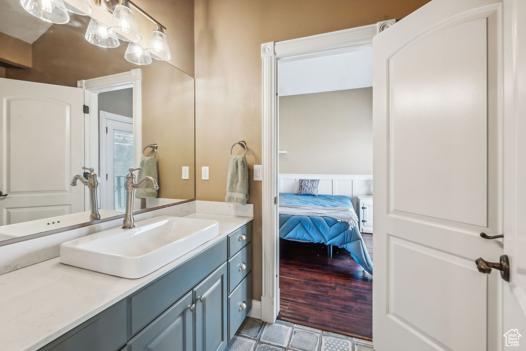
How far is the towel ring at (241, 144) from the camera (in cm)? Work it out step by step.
Edges: (231, 147), (246, 147)
True span ≈ 12.3 cm
Span in the image = 246 - 231 = 15 px
Focal length ≈ 230 px
Depth = focal length × true span / span in the image = 230 × 12.3 / 15 = 188.6 cm
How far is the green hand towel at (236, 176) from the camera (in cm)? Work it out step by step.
Edges: (240, 154), (236, 203)
True span ≈ 37.3 cm
Span in the image = √((240 - 236)² + (203 - 154)²) = 49 px
Depth = focal length × true span / span in the image = 230 × 37.3 / 49 = 175.1 cm
